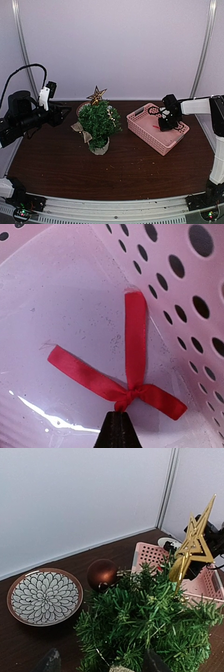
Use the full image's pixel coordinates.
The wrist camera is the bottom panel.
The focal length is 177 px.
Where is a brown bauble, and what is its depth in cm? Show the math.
Pixel: (102, 573)
Edge pixels: (88, 583), (115, 564)
Apparent size = sqrt((115 - 88)^2 + (583 - 564)^2) = 33 px
Physical size: about 4.7 cm
Distance = focal length * physical size / apparent size = 177 * 4.7 / 33 = 25.2 cm
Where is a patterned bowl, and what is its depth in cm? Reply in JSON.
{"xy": [44, 596], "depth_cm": 47.3}
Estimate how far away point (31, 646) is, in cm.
36.2
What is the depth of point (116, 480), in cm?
62.2
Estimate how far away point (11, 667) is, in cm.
31.3
